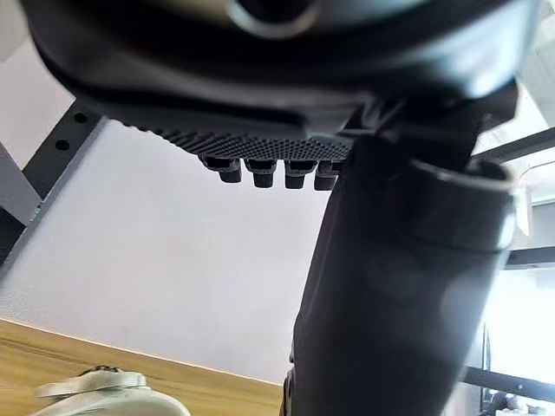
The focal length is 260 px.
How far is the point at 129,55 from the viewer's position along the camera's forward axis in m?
0.04

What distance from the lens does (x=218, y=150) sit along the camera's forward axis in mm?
82

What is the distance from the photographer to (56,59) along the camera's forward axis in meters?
0.04

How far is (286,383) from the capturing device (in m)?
0.08

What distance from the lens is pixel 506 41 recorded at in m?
0.04

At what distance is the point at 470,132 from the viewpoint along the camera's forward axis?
0.151 ft

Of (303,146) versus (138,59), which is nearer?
(138,59)

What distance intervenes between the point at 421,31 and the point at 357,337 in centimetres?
5.1

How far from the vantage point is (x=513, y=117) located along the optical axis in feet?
0.15

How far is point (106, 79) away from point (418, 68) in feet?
0.16

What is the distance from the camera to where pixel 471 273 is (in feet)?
0.15

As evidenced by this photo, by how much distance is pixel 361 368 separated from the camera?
49 mm

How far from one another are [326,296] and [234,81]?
0.04 metres

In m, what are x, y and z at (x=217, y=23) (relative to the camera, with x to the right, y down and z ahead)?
(-0.010, -0.029, 0.038)

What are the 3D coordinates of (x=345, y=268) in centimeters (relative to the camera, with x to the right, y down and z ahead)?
(1.1, 0.9, 5.1)

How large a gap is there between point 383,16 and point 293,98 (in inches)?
0.69

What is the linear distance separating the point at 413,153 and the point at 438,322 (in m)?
0.03

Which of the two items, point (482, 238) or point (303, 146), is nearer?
point (482, 238)

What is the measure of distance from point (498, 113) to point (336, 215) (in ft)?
0.11

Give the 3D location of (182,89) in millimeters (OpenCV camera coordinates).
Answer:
(-18, -23, 44)

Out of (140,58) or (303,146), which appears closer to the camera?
(140,58)
